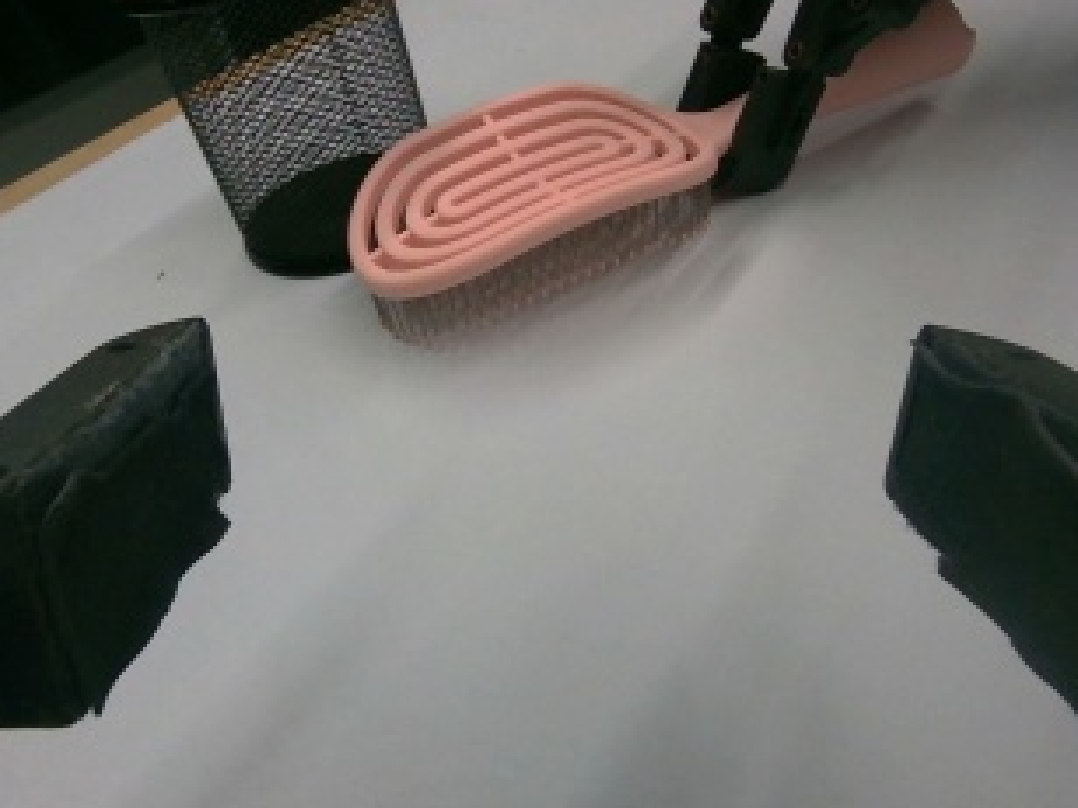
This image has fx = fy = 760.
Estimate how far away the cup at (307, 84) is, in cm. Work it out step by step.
Real span ≈ 7.8 cm
Endpoints: (197, 142), (402, 35)
Span in pixels = √((402 − 197)² + (142 − 35)²) = 231 px
Depth = focal length × real span / span in pixels = 760 × 7.8 / 231 = 25.7 cm
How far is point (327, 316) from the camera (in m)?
0.264
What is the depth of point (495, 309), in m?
0.248
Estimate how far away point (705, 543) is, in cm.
17.1
